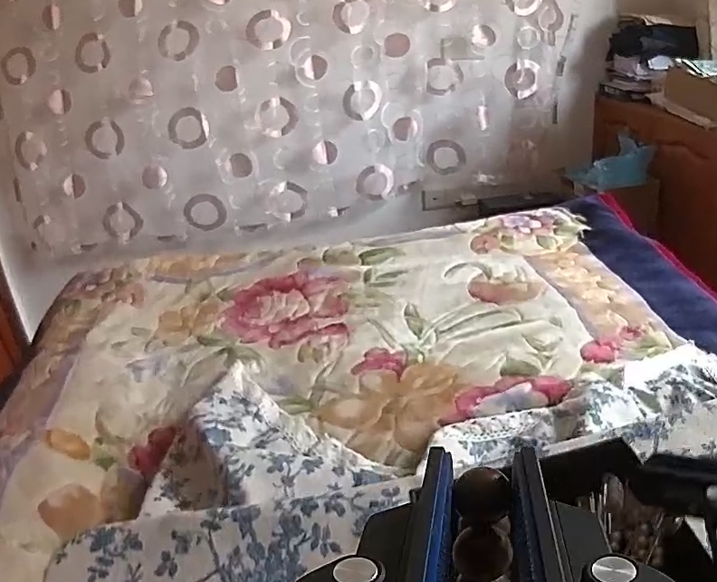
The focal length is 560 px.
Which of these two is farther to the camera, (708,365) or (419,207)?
(419,207)

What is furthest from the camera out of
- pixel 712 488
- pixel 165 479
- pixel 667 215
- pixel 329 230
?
pixel 329 230

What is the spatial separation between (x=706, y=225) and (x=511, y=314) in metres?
1.013

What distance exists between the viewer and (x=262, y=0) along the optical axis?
1758mm

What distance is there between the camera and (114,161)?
1.910m

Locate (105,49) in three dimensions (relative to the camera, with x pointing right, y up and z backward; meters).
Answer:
(-0.948, 0.853, -1.724)

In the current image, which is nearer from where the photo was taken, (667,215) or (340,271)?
(340,271)

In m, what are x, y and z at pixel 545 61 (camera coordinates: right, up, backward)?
(0.690, 0.915, -1.964)

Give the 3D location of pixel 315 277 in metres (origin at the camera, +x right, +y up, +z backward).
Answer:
(-0.100, 0.031, -1.287)

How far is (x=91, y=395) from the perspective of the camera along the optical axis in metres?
0.905

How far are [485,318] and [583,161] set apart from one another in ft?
4.770

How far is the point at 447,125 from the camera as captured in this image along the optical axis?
2.059 metres

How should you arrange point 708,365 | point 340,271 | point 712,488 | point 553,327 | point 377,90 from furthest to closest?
point 377,90 > point 340,271 > point 553,327 > point 708,365 > point 712,488

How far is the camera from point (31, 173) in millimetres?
1851

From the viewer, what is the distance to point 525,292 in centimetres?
111.9

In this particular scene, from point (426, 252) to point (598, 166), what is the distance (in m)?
0.817

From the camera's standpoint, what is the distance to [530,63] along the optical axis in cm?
196.4

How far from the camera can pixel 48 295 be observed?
205.3 centimetres

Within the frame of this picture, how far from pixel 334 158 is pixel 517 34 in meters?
0.841

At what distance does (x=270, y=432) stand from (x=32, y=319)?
1809 millimetres

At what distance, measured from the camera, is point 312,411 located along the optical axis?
850mm

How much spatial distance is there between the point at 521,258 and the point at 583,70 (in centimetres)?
123.7

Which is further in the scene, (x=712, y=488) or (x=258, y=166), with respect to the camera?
(x=258, y=166)
